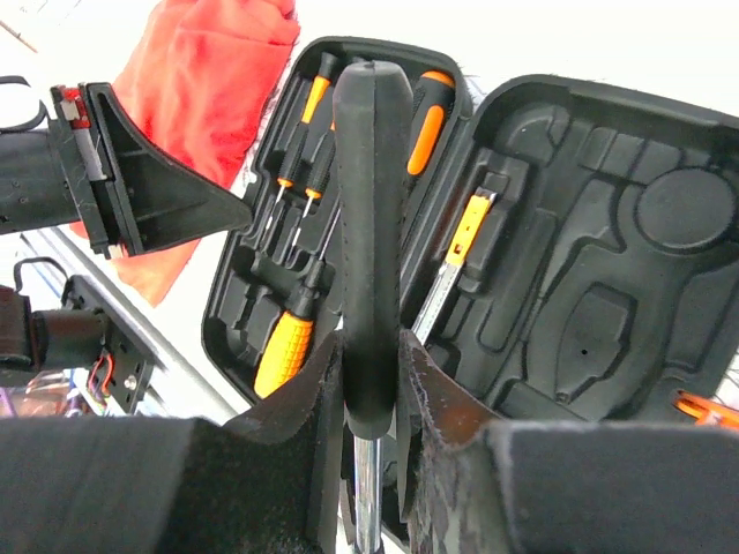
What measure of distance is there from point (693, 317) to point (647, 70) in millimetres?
126

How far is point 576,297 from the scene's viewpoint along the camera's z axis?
0.735 ft

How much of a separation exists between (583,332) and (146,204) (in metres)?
0.260

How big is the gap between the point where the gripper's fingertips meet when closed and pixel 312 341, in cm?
17.1

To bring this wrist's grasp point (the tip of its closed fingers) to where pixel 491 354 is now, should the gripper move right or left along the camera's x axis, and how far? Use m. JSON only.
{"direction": "right", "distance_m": 0.062}

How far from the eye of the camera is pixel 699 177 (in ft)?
0.631

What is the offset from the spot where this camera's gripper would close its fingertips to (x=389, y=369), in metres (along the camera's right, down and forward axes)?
(0.005, 0.006, -0.024)

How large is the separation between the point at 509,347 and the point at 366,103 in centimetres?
17.7

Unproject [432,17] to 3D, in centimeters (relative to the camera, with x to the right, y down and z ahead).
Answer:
(3.8, -17.2, 29.2)

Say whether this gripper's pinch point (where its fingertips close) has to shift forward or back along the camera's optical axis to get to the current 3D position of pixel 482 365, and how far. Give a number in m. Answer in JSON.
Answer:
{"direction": "forward", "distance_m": 0.090}

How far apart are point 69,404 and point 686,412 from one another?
60.9 cm

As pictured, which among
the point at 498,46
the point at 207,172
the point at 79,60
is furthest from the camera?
the point at 79,60

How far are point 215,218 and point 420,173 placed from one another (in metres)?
0.145

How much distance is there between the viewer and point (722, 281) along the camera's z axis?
17.8cm

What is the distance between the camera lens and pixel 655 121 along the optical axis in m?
0.201

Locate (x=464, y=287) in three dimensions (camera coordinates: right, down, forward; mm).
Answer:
(49, 3, 244)

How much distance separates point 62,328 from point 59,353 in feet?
0.082

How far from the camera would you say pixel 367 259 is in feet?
0.346

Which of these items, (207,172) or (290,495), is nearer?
(290,495)

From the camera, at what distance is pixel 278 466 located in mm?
63

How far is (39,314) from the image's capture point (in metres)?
0.438

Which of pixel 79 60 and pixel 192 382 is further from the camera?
pixel 79 60

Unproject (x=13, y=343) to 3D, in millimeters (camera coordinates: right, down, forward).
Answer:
(-315, 53, 391)

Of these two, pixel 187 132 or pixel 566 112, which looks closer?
pixel 566 112

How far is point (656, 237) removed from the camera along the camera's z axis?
7.94 inches

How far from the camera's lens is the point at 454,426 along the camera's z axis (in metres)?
0.070

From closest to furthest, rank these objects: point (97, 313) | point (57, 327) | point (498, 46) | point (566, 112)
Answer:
point (566, 112) < point (498, 46) < point (57, 327) < point (97, 313)
